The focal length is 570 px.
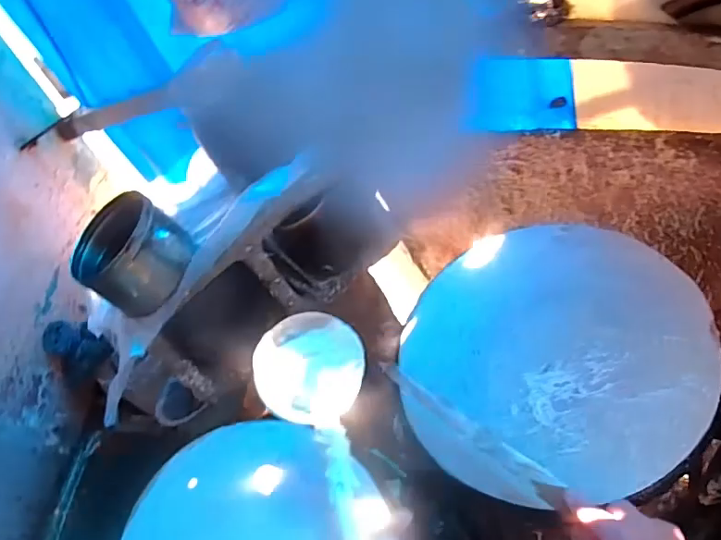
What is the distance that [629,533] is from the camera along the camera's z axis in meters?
0.37

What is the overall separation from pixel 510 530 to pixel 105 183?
3.473ft

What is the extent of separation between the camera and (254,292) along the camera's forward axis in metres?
0.77

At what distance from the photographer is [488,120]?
787mm

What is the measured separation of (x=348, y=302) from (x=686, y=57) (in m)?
0.60

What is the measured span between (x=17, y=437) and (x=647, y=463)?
103.4cm

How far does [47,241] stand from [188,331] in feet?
1.55

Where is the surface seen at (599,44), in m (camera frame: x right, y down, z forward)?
(0.271, -0.285, 0.604)

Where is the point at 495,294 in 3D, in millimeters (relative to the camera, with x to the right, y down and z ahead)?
(160, 26, 667)

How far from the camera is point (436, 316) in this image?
2.206 ft

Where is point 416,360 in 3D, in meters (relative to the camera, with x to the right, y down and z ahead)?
(0.063, 0.102, 0.638)

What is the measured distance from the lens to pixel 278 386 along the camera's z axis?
1.621 feet

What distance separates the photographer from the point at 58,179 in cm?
101.7

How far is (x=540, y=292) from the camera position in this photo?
25.46 inches

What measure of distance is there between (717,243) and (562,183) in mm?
280

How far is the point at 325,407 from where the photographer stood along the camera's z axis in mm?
478

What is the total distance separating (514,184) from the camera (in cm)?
87.8
